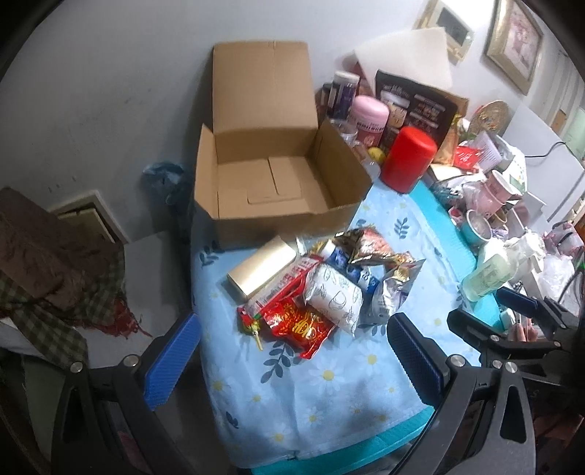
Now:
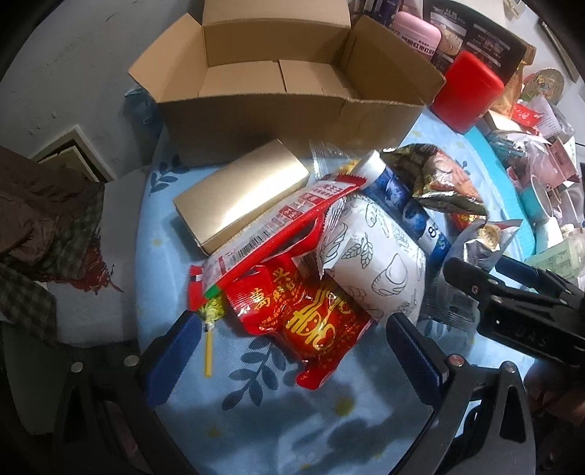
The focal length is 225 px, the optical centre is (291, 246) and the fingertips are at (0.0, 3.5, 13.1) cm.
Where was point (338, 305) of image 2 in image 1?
[316, 318]
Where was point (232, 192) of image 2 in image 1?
[258, 268]
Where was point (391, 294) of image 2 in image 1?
[338, 309]
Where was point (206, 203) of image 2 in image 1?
[246, 274]
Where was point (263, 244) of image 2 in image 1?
[278, 293]
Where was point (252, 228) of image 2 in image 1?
[270, 285]
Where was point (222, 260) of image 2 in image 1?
[258, 302]
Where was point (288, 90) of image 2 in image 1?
[280, 197]
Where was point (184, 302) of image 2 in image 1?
[236, 326]
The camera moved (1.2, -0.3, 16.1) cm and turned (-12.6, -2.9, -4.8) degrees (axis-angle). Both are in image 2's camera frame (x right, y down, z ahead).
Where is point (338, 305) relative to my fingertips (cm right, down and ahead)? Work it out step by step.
In image 1: (316, 318)
Lens distortion: too large to triangulate
Depth ≈ 14.0 cm
Right of the camera = (x - centre x) · depth / focal length = (338 - 291) · 14.0 / 225 = 2.9 cm
Down from the camera = (y - centre y) · depth / focal length = (305 - 246) · 14.0 / 225 = 3.7 cm
From the fingertips = (right, down, depth) - fingertips = (2.9, 3.7, 14.0) - (0.0, 3.5, 13.1) = (2.9, 0.2, 0.9) cm
If I closed now, would that point be between the fingertips? maybe
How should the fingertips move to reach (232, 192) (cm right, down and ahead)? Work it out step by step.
In image 1: (258, 268)
Lens distortion: small
Without the rotation = (258, 268) rotated by (12.6, 2.9, 4.8) degrees = (270, 216)
Disparity in x = 270 - 232 = 38 px
Pixels from centre = 270 - 291 = -21 px
Depth = (focal length · move right - pixels from centre · move ahead) / disparity = (225 · 1.2 - (-21) · 16.1) / 38 = (270 - (-338.1)) / 38 = 608.1 / 38 = 16.0 cm
Right of the camera ≈ -4.4 cm
Down from the camera ≈ -4.1 cm
From the fingertips = (right, down, depth) - fingertips = (-4.4, -4.1, 16.0) - (0.0, 3.5, 13.1) = (-4.4, -7.6, 2.9) cm
If I closed now, would that point be between the fingertips? no
